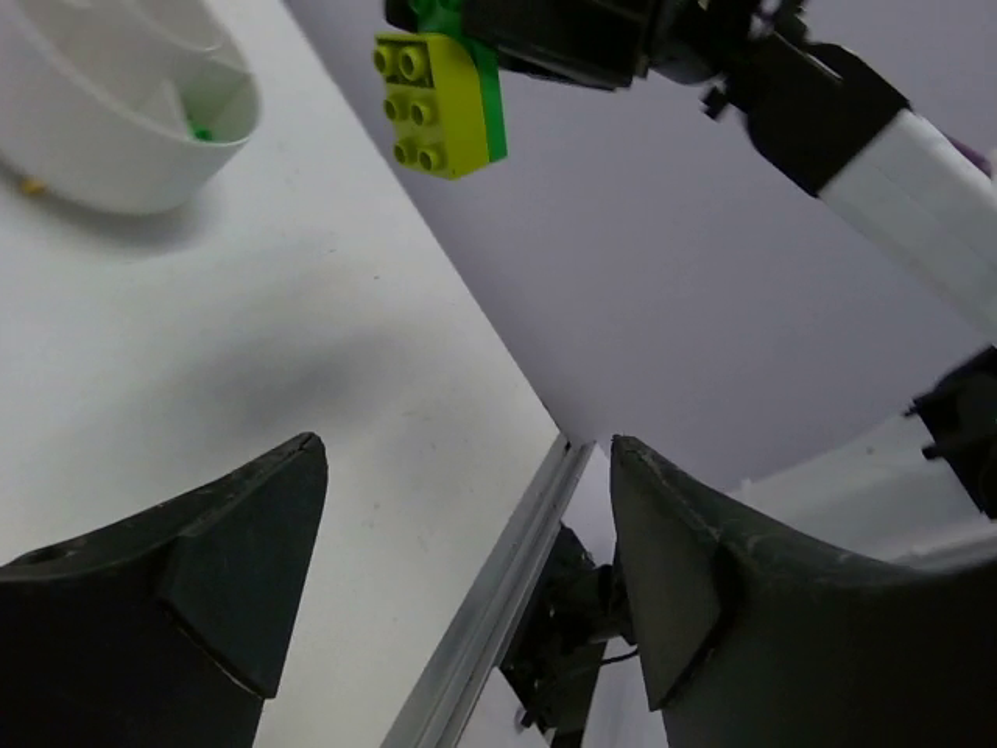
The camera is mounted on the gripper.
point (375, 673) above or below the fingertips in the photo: below
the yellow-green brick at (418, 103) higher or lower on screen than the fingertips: higher
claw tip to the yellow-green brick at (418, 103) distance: 12.7 cm
